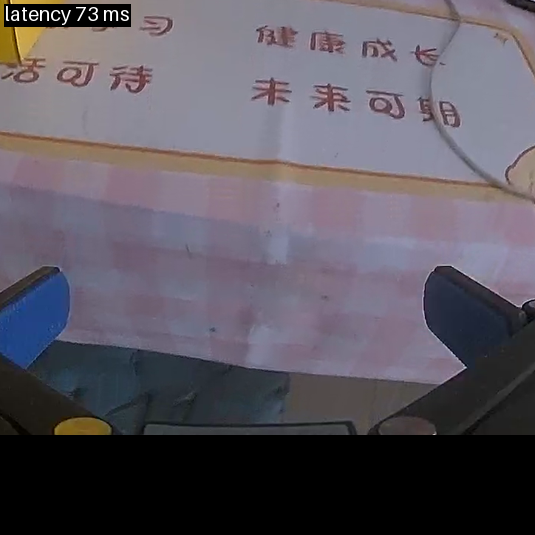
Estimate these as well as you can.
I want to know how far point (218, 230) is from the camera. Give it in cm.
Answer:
26.9 centimeters
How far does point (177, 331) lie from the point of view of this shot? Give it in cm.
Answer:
32.9 centimeters
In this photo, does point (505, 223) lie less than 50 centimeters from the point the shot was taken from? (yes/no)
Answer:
yes
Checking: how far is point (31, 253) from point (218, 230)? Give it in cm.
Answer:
11.4 centimeters
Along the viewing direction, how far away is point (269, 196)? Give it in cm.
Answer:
27.8 centimeters
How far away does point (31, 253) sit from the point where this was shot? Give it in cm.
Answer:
29.4 centimeters
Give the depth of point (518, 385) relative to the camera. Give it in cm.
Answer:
6.9 centimeters
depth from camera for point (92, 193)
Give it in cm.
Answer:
26.6 centimeters
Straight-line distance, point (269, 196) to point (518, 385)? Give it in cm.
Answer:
21.5 centimeters
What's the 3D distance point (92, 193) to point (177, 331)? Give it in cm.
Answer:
10.8 centimeters
